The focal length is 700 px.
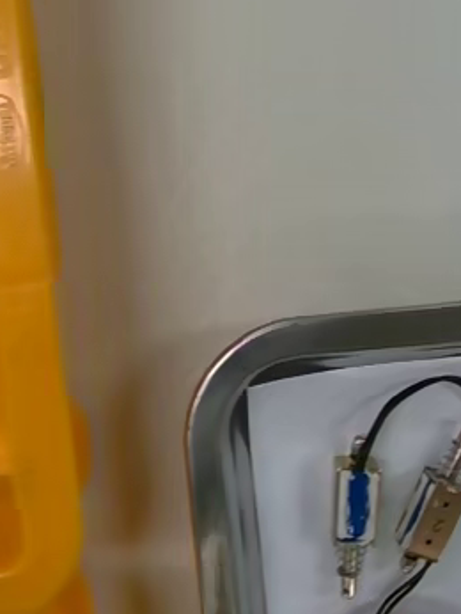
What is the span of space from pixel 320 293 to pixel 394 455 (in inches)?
2.59

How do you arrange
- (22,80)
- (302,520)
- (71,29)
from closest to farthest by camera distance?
1. (22,80)
2. (71,29)
3. (302,520)

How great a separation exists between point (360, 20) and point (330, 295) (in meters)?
0.090

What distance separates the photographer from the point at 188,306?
0.244 metres

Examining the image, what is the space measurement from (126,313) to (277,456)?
0.074m

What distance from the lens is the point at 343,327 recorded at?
0.715ft

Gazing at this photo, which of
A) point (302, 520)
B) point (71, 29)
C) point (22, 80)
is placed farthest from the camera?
point (302, 520)

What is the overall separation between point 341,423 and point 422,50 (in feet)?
0.423

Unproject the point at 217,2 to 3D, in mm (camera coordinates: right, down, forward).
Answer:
(-4, -97, 234)

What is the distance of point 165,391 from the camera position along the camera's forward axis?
24.6 cm

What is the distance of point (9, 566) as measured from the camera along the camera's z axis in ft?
0.599

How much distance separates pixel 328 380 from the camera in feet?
0.809

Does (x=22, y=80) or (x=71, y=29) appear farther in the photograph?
(x=71, y=29)

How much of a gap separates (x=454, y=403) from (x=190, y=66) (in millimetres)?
148

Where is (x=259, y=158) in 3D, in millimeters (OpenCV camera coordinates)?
(10, -49, 240)

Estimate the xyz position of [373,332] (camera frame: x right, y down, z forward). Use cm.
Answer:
(4.5, 0.8, 21.9)

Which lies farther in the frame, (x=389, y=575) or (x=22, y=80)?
(x=389, y=575)

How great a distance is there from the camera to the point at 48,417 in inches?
6.96

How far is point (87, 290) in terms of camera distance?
24.1 centimetres

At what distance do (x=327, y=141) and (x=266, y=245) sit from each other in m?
0.040

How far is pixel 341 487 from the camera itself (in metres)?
0.240

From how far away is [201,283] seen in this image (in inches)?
9.56

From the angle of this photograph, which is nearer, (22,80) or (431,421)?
(22,80)
